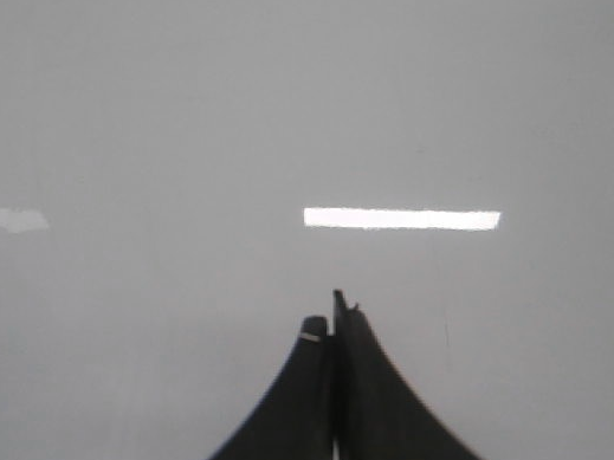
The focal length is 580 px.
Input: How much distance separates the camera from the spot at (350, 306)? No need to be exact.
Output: 361 millimetres.
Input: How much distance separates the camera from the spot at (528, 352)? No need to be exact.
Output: 351 millimetres.
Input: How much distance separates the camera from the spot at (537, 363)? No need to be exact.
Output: 350 millimetres.
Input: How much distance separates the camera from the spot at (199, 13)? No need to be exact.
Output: 377 millimetres.
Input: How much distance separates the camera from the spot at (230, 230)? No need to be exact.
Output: 368 millimetres.
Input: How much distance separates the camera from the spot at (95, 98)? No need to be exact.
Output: 379 millimetres.
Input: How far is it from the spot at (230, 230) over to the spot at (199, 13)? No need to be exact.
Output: 143 millimetres.
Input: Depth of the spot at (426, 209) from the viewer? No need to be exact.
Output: 360 millimetres.
